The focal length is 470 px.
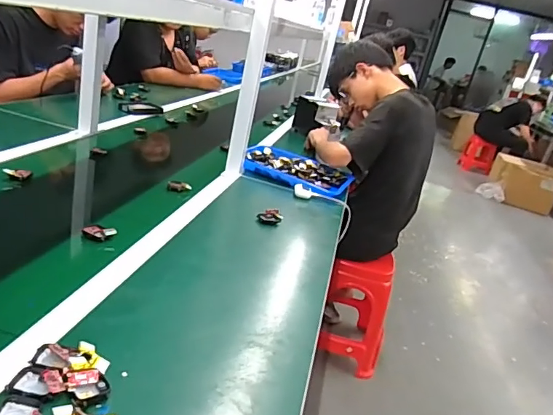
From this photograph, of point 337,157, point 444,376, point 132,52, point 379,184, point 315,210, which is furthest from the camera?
point 132,52

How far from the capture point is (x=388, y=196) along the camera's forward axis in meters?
1.531

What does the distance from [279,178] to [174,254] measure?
20.14 inches

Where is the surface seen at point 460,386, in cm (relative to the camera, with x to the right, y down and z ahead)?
(69.6, 67.5, 177.3)

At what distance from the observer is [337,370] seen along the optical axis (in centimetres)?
170.0

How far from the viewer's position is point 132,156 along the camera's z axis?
2.466m

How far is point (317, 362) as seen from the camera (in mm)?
1637

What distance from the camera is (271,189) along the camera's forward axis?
1.196 metres

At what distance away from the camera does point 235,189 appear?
1151 millimetres

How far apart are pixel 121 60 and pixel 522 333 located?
7.071ft

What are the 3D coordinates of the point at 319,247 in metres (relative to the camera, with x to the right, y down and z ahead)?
(0.090, 0.084, 0.976)

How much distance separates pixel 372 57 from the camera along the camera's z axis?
1517mm

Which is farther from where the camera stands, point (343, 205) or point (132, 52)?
point (132, 52)

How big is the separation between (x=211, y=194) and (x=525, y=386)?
1466mm

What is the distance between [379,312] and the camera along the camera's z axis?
1597 mm

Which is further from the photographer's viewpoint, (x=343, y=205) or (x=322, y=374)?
(x=322, y=374)

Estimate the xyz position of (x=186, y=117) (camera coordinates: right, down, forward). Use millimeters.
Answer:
(-328, -328, 1717)

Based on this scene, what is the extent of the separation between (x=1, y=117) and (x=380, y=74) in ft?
3.799

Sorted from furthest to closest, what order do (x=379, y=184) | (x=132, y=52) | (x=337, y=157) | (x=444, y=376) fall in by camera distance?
(x=132, y=52) > (x=444, y=376) > (x=379, y=184) > (x=337, y=157)

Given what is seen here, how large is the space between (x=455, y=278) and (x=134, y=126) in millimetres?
1940

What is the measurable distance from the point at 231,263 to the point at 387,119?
0.736m

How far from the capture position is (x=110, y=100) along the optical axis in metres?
1.729

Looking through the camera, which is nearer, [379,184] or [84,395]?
[84,395]
